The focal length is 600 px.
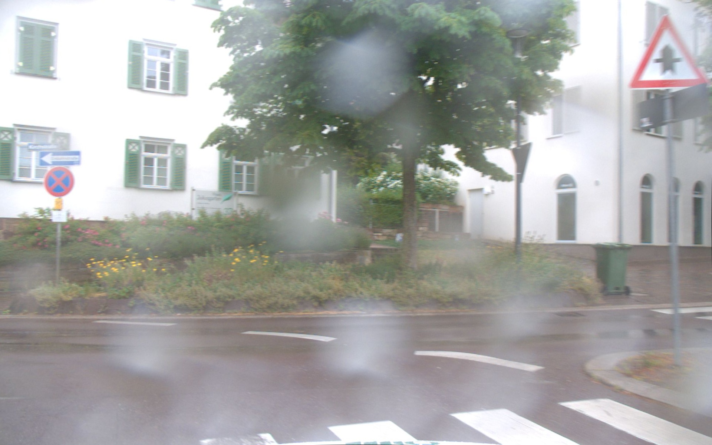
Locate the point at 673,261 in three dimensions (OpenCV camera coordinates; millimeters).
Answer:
(10897, 1422, 20962)

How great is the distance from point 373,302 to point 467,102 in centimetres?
507

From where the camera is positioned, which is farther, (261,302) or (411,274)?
(411,274)

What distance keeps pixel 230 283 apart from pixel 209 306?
2.60 feet

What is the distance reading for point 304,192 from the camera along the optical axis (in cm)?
1961

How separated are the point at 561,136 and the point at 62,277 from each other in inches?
683

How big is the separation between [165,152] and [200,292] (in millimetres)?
7877

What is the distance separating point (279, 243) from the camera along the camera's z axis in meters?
16.0

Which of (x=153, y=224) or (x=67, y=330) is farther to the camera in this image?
(x=153, y=224)

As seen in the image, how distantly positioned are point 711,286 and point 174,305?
1187 cm

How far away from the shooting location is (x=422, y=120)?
40.1 ft

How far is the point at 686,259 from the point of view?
21.7 m

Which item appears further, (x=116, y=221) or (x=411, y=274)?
(x=116, y=221)

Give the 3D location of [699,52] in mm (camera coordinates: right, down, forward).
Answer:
(3414, -1607, 6058)

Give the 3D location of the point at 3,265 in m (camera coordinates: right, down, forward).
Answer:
(-8.03, 0.99, 13.40)

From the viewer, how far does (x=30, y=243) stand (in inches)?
553

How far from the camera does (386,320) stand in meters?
10.6

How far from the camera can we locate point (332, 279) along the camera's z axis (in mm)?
11171

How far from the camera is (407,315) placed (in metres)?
10.8

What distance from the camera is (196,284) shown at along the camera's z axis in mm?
11217

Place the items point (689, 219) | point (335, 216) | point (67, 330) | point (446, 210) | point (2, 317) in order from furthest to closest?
point (446, 210)
point (689, 219)
point (335, 216)
point (2, 317)
point (67, 330)

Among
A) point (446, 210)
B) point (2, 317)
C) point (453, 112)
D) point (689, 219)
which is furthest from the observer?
point (446, 210)

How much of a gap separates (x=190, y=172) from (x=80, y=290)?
22.7 ft
